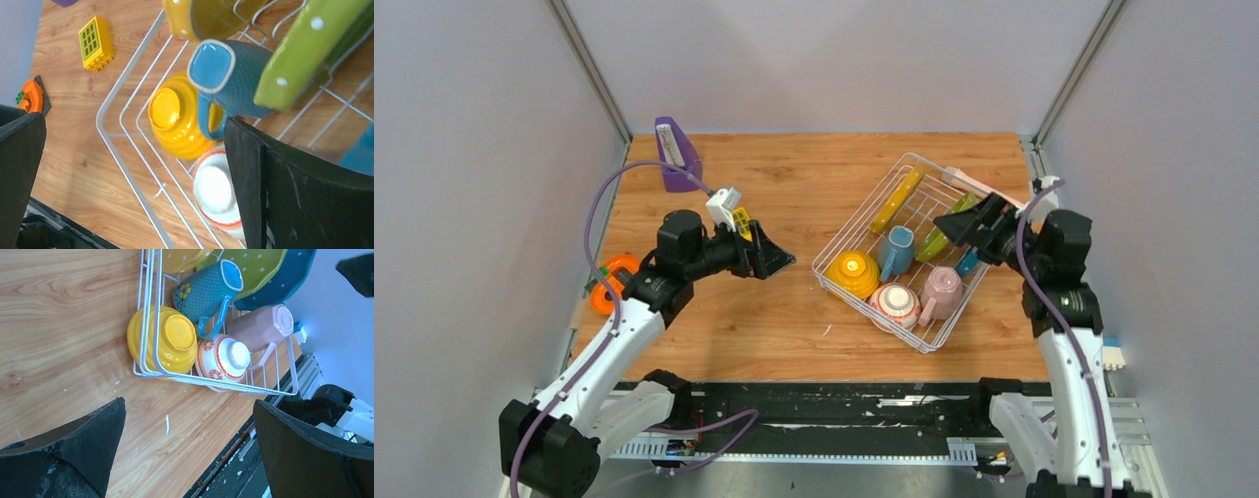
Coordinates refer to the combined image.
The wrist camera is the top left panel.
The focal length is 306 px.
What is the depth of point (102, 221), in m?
0.550
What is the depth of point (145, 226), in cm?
47.6
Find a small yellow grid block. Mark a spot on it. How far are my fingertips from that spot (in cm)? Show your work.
Where the fingertips would meet: pixel (133, 119), depth: about 14.9 cm
Small yellow grid block: pixel (95, 44), depth: about 61.9 cm
Forward = object depth - fingertip depth = 61.9 - 14.9 = 47.0 cm
Right of the fingertips: about -9.5 cm
Down from the fingertips: about -9.6 cm
Distance = sqrt(forward^2 + right^2 + down^2) = sqrt(47.0^2 + (-9.5)^2 + (-9.6)^2) = 48.9 cm
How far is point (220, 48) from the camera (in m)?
0.286
